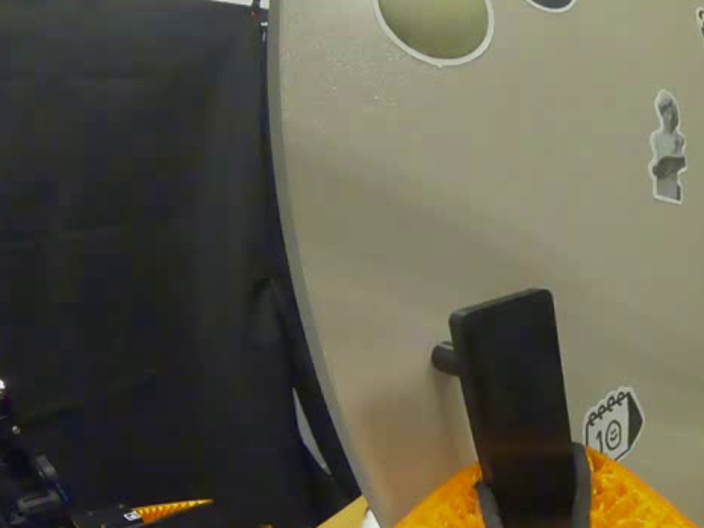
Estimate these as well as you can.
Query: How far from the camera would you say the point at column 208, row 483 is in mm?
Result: About 1024 mm.
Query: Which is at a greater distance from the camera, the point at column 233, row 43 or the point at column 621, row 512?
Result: The point at column 233, row 43.
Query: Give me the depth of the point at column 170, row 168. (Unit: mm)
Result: About 1133 mm.
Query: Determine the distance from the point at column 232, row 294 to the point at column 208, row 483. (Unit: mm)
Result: ~516 mm
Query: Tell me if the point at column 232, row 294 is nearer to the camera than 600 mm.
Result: No
